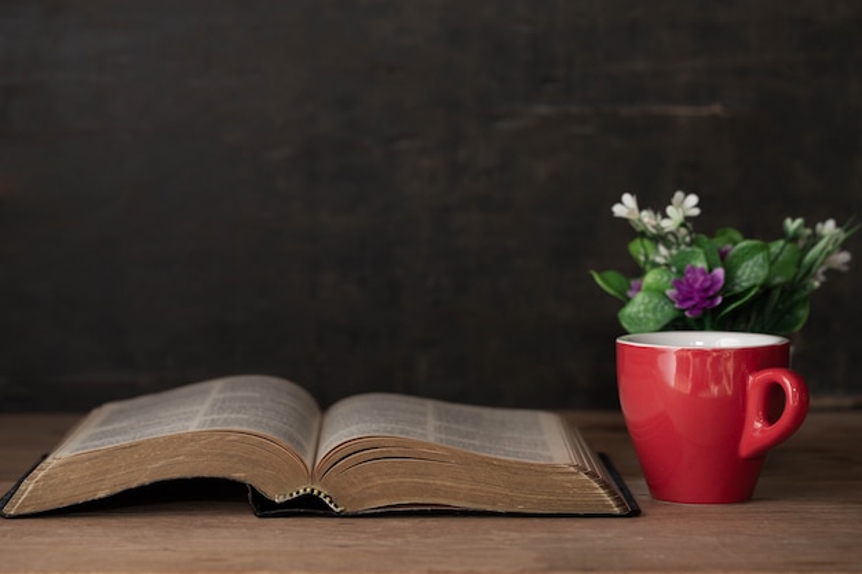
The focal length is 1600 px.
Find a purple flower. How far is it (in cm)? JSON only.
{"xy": [697, 291], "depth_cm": 77.4}
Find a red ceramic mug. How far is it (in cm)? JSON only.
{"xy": [707, 409], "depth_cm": 71.7}
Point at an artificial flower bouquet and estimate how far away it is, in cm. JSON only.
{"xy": [720, 271], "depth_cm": 77.6}
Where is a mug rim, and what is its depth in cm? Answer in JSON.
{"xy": [702, 339], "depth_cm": 76.8}
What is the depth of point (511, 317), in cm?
100.7
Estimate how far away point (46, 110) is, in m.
0.99
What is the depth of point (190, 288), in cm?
100.0
